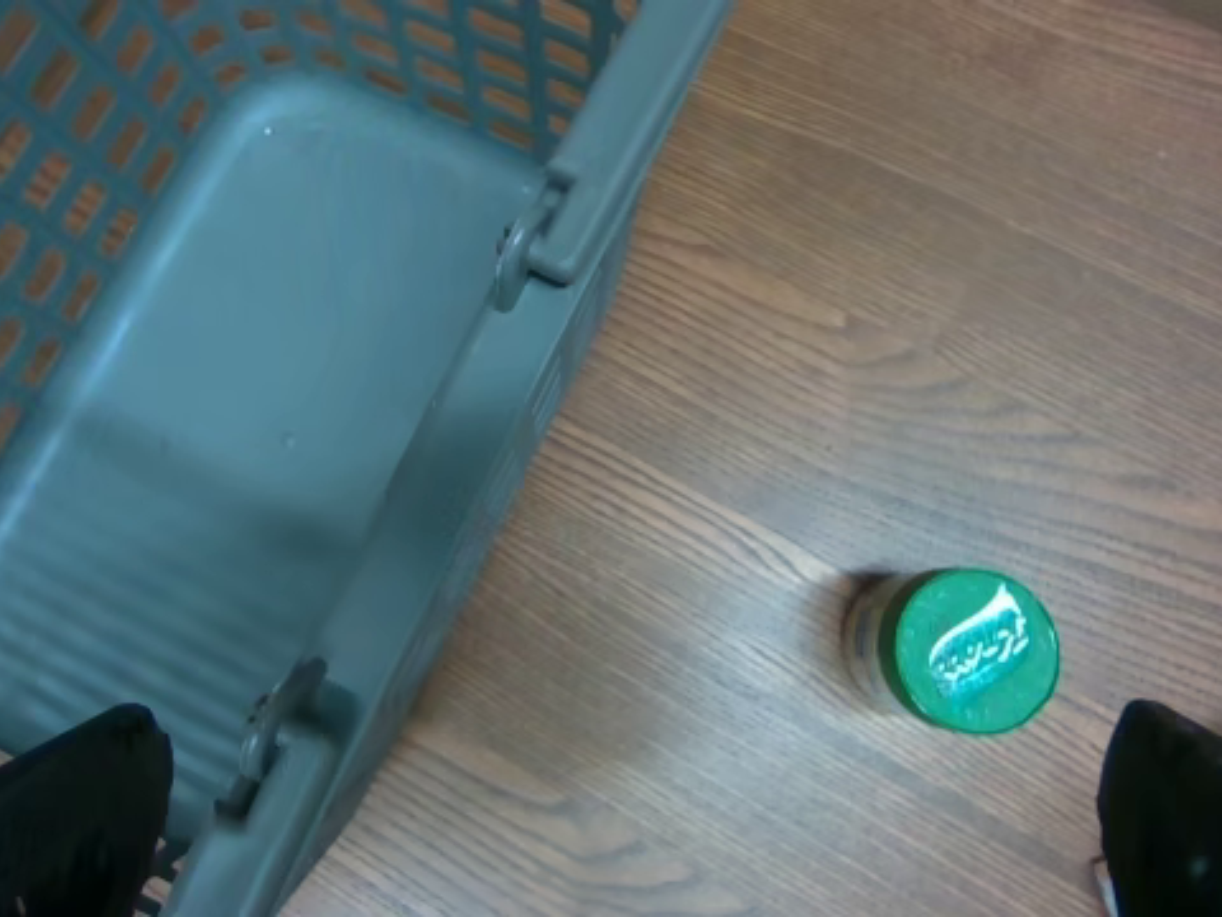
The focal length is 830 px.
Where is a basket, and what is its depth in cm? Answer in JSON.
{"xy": [212, 233], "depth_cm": 44.4}
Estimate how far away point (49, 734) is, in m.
0.39
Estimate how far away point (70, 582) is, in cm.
41.0
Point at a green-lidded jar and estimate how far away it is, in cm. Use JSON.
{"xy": [948, 627], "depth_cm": 32.6}
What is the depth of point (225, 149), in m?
0.45
